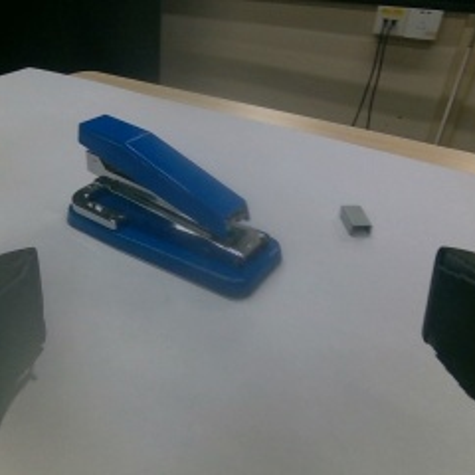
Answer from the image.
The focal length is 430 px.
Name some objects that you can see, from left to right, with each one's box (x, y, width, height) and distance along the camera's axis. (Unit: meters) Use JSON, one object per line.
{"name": "blue stapler", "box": [67, 115, 214, 182], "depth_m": 0.247}
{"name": "gray staple strip", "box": [340, 206, 32, 32], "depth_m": 0.269}

